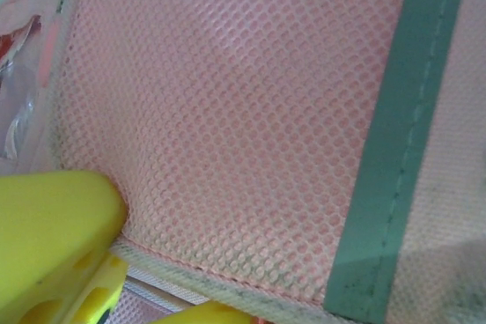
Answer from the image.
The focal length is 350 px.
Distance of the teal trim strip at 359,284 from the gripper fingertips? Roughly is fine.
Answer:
~4 centimeters
